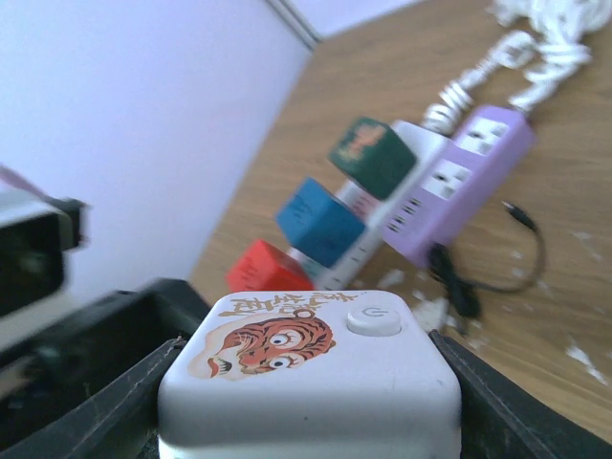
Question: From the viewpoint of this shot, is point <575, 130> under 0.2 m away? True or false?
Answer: False

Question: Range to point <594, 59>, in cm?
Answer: 32.6

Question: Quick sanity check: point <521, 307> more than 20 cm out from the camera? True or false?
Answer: True

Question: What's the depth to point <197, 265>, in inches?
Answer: 26.5

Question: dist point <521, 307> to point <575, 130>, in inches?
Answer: 6.2

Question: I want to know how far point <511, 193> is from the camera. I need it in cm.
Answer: 32.2

